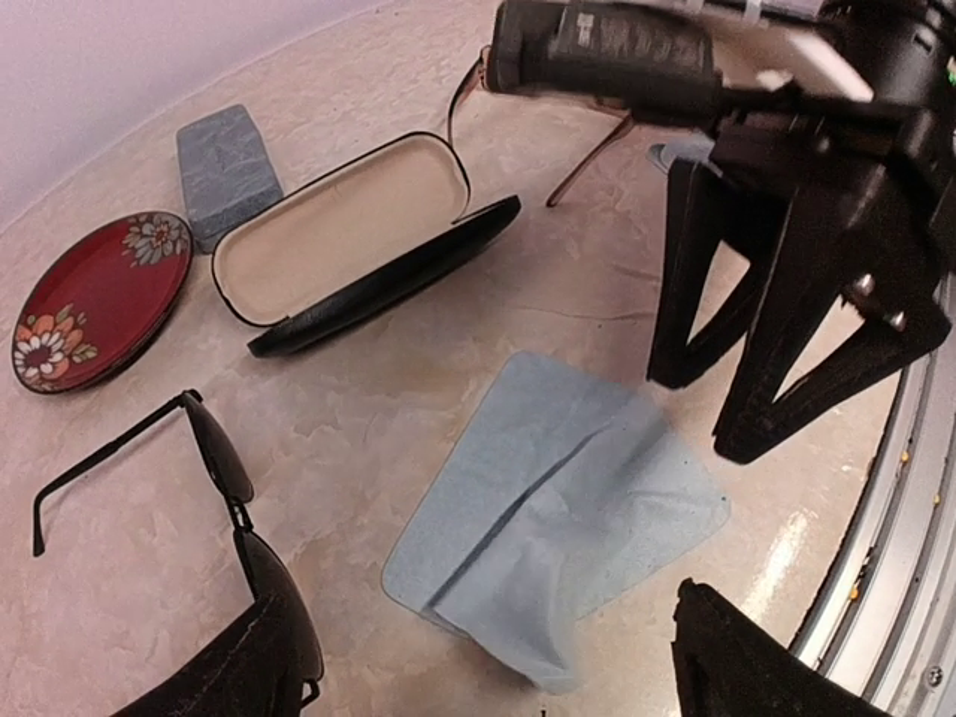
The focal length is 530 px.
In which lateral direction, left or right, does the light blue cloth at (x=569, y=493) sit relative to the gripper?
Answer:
Right.
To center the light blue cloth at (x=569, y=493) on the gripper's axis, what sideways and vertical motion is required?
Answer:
Right: 38 mm and down: 62 mm.
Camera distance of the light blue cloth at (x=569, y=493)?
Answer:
221 mm.
